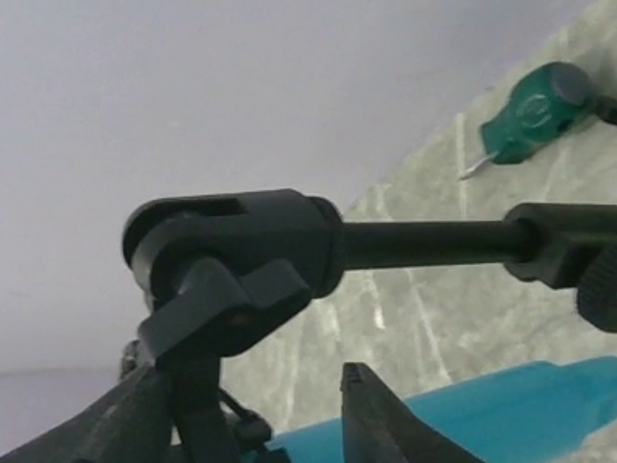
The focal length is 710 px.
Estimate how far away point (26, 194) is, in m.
0.43
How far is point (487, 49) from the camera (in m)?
0.36
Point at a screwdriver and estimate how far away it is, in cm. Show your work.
Location: (554, 95)
Opposite edges: (506, 102), (539, 149)
Size in pixels = sqrt((539 - 506)**2 + (149 - 102)**2) = 57 px
True size ~ 2.8 cm
Distance from the camera = focal length * true size / size in pixels = 710 * 2.8 / 57 = 34.9 cm
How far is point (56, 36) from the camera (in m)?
0.30
